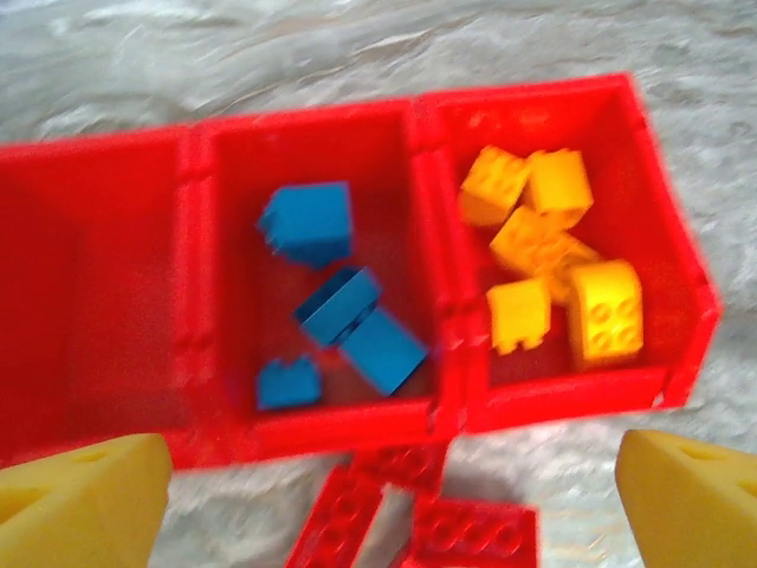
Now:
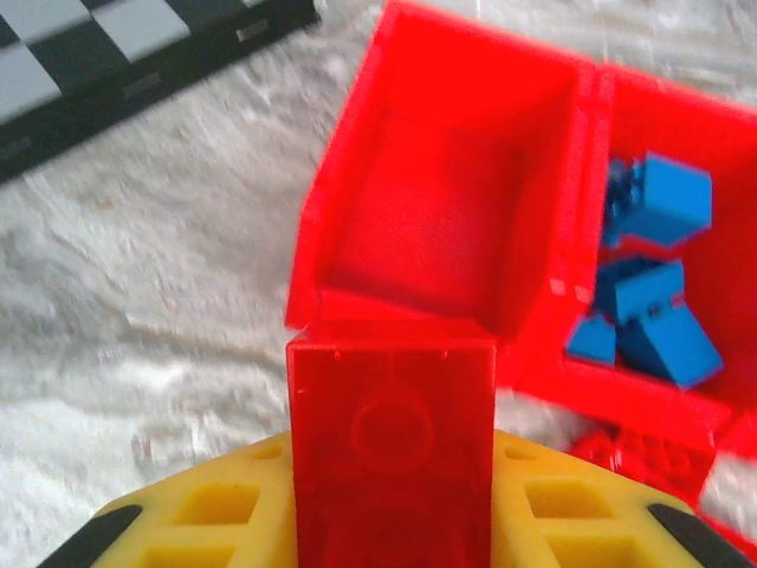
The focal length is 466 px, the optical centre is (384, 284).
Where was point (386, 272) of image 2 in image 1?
[118, 388]
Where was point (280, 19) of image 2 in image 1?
out of view
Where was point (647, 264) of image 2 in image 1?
[346, 276]
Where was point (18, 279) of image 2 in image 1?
out of view
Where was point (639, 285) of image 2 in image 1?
[327, 310]
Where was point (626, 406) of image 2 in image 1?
[334, 439]
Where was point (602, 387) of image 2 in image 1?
[300, 434]
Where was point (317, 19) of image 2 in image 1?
out of view
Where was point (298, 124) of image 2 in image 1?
hidden
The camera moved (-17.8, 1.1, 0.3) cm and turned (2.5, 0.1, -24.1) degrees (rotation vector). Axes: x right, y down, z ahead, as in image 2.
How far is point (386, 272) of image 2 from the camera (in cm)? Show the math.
Match in image 1: (118, 388)
Lens distortion: small
Corrected for the turn = (118, 388) rotated by (-2.5, -0.1, 24.1) degrees = (92, 290)
Shift in x = 92 - 386 = -294 px
Pixels from centre = 92 - 384 = -292 px
Depth = (focal length × move right - pixels from centre × move ahead) / shift = (466 × (-17.8) - (-292) × 0.3) / (-294) = (-8294.8 - (-87.6)) / (-294) = -8207.2 / (-294) = 27.9 cm
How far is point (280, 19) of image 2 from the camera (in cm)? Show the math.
Match in image 1: out of view, so can't triangulate
Depth by eye ≈ 31.2 cm
